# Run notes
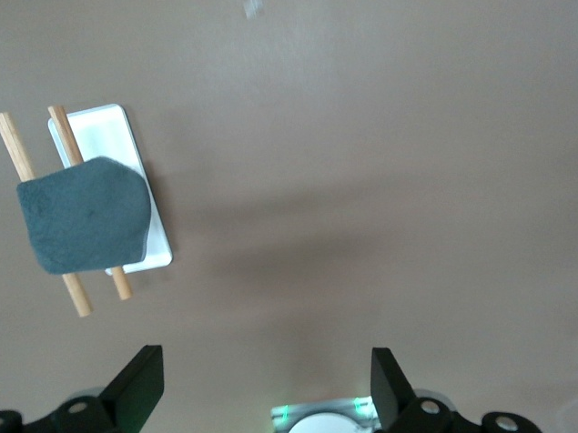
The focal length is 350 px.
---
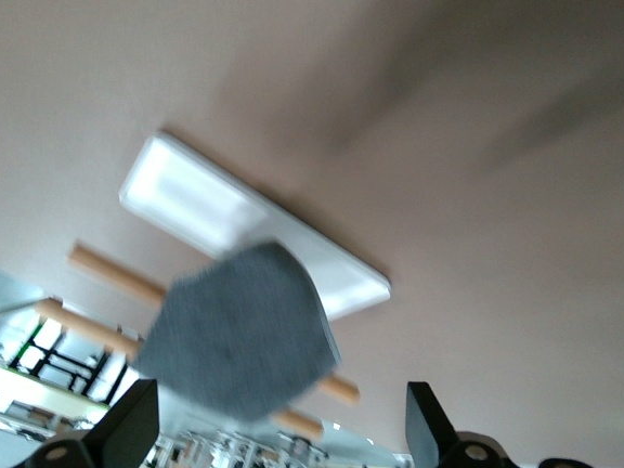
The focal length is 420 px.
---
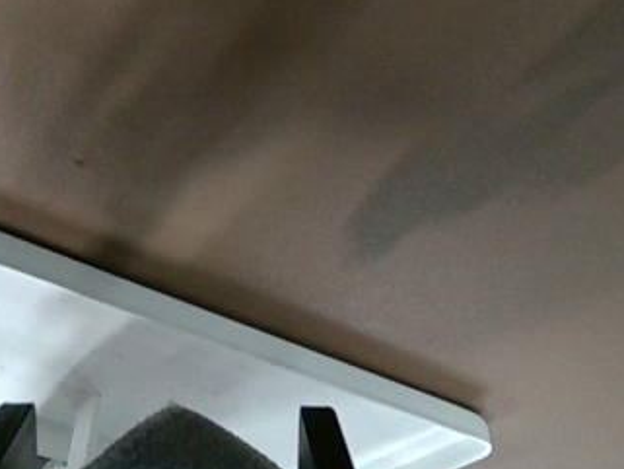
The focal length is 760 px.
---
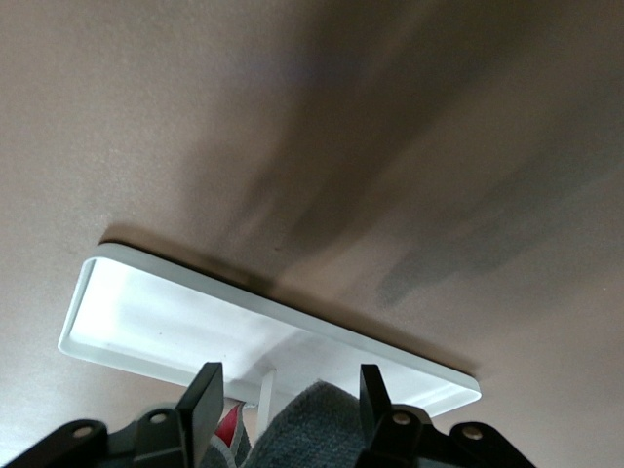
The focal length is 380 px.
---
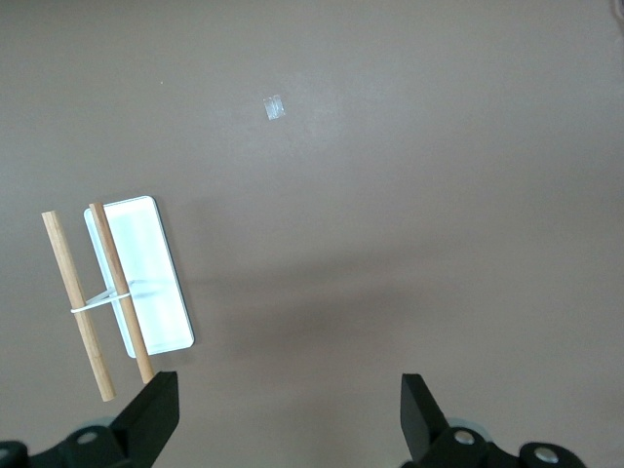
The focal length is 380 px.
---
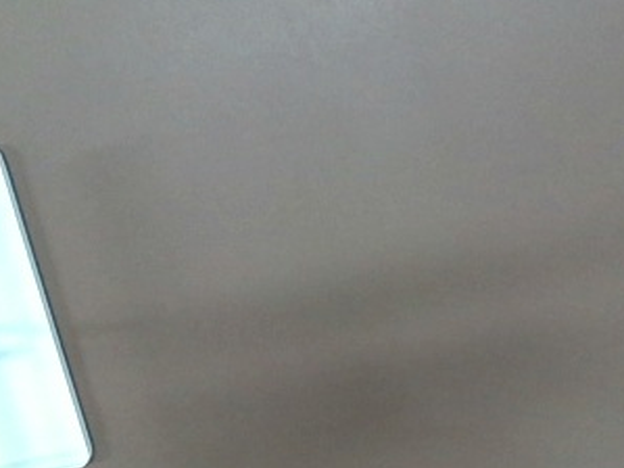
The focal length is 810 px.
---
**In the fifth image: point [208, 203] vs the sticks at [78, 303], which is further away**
Point [208, 203]

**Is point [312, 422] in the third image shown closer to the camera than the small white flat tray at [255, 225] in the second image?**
Yes

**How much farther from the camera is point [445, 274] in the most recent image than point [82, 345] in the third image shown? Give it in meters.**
0.343 m

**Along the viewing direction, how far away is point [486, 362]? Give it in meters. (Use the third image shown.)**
0.241 m

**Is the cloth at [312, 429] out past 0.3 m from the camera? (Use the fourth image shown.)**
No

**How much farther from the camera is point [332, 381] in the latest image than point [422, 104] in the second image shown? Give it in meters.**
0.349 m

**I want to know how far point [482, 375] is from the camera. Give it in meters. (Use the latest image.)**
0.574 m

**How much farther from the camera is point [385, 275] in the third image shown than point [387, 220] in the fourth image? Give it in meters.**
0.058 m

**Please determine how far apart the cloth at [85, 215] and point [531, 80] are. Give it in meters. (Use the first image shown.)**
0.592 m

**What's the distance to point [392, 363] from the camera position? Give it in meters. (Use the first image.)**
0.133 m

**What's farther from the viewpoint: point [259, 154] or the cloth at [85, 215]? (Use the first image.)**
Point [259, 154]

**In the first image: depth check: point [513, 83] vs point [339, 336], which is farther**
Point [339, 336]

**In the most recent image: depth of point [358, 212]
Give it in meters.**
0.561 m

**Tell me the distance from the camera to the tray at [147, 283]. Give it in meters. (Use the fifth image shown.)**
0.572 m

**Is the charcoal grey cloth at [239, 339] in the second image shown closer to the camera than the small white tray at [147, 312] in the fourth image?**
No

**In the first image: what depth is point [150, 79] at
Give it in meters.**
0.473 m

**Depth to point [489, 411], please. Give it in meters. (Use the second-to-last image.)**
0.606 m

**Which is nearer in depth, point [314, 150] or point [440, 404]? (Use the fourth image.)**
Point [314, 150]

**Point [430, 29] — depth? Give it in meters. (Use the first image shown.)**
0.455 m

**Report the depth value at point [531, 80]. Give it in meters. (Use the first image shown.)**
0.471 m

